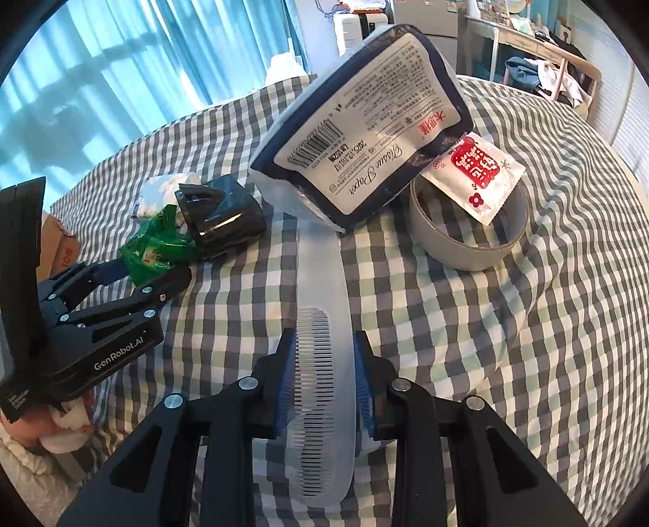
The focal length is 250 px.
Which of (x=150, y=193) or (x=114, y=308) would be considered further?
(x=150, y=193)

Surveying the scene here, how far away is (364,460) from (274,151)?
0.531 feet

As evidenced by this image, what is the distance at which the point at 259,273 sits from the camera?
0.154 m

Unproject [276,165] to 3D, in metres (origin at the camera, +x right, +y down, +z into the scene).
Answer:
(-0.023, -0.051, 0.111)

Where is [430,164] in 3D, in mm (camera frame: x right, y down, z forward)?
(65, -66, 134)

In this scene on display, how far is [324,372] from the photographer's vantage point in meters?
0.108

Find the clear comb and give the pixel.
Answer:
(322, 365)

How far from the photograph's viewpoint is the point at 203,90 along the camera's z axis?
1394mm

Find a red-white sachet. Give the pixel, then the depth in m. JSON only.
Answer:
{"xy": [475, 174], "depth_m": 0.126}

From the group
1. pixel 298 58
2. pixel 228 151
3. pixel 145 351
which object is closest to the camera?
pixel 145 351

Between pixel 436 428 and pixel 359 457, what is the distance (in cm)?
7.2

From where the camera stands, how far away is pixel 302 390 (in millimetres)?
105

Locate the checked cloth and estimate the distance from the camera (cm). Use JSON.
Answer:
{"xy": [507, 324], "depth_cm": 10.8}

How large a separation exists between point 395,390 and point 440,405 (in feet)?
0.055

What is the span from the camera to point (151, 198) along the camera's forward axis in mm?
191

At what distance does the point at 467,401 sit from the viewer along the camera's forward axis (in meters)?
0.064

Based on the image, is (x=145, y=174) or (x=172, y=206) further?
(x=145, y=174)

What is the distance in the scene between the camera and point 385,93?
0.095m

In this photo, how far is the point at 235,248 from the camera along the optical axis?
16.6 cm

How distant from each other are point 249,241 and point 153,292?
7.5 cm

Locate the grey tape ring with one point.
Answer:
[467, 251]
